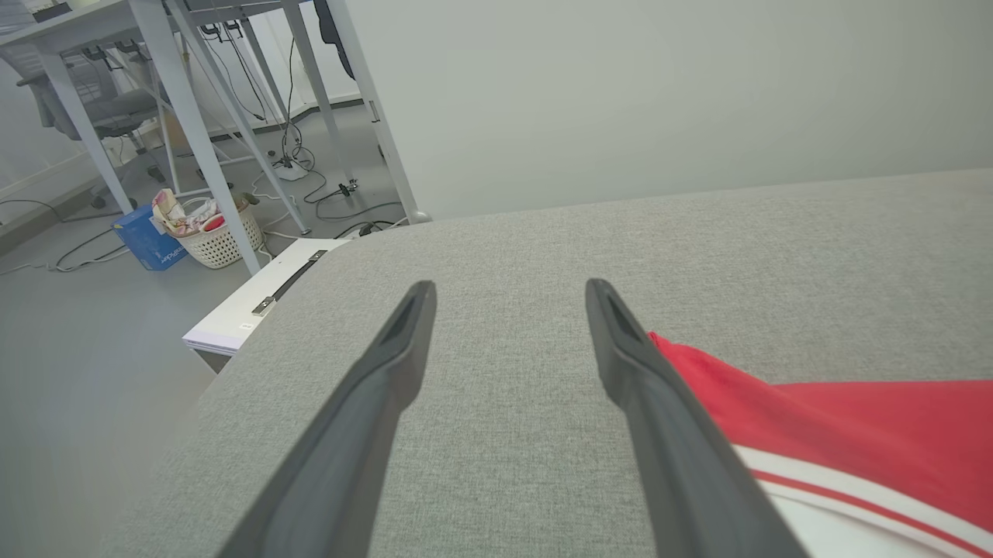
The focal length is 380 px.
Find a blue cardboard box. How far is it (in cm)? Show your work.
Location: (157, 249)
Endpoints: (129, 213), (170, 266)
Size in pixels = √((170 − 129)² + (266 − 213)²) = 67 px
Real size ≈ 23.2 cm
Distance from the camera = focal length × real size / size in pixels = 380 × 23.2 / 67 = 131.6 cm
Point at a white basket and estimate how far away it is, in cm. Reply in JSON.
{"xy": [212, 246], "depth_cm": 130.7}
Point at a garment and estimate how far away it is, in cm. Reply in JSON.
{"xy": [870, 448], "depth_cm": 16.1}
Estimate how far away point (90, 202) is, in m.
2.410
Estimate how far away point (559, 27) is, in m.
0.509
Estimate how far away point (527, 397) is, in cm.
24.0
